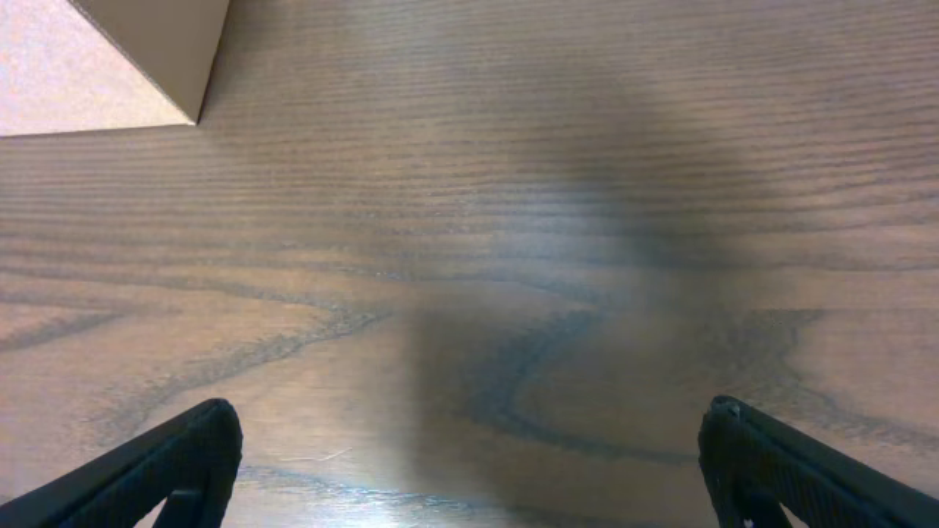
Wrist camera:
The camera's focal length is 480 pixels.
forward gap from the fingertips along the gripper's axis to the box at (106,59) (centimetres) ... 13.3
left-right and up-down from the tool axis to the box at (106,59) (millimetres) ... left 145 / up 67
